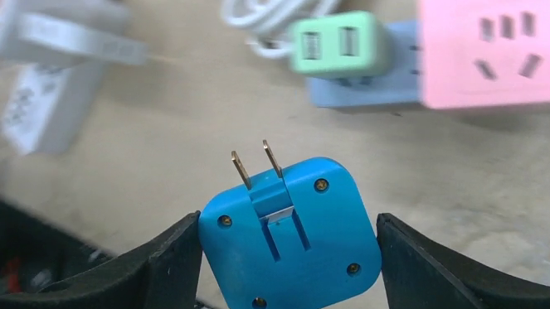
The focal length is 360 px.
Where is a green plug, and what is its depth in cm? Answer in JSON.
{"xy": [343, 50], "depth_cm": 16.1}
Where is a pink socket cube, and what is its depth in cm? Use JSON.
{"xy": [516, 11], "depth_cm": 12.2}
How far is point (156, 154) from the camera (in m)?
0.30
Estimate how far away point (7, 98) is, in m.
0.38
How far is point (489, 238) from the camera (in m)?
0.21
